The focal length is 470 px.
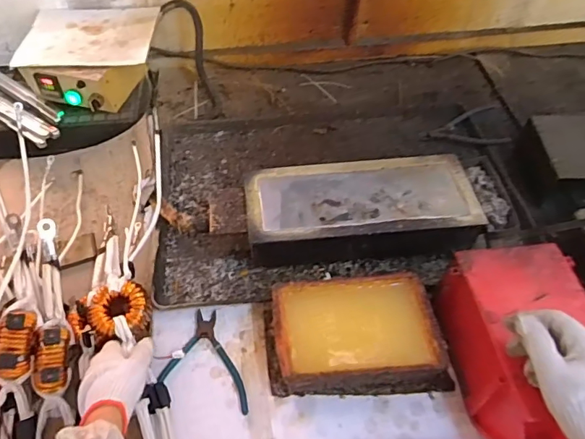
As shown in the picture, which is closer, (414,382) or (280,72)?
(414,382)

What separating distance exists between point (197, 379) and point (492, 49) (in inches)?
40.25

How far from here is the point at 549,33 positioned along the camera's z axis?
46.62 inches

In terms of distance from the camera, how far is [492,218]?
71.0cm

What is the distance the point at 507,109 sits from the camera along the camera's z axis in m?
1.043

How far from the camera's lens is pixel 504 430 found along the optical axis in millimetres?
554

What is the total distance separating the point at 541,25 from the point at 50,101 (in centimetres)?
115.5

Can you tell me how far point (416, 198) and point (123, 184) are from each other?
51.4cm

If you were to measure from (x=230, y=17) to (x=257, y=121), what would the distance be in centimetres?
26.9

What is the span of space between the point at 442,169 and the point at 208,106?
0.505 metres

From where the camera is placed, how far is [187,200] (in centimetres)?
82.1

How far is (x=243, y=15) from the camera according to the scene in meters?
1.019

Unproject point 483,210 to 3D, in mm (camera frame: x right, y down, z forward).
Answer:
(278, -16, 723)

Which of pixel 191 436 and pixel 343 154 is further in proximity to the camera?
pixel 343 154

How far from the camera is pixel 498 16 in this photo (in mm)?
1132

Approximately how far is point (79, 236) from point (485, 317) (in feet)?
2.068

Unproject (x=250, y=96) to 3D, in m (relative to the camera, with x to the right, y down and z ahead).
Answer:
(-0.091, -0.263, 0.993)

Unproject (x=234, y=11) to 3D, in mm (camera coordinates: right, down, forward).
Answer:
(-128, -456, 1008)

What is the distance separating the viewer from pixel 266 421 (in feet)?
1.997

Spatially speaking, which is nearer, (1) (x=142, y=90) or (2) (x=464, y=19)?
(1) (x=142, y=90)

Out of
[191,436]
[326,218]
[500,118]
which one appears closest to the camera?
[191,436]

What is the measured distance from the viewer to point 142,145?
82.0 cm

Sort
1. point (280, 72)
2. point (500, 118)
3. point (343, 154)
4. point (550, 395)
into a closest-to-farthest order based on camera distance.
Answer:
point (550, 395), point (343, 154), point (500, 118), point (280, 72)
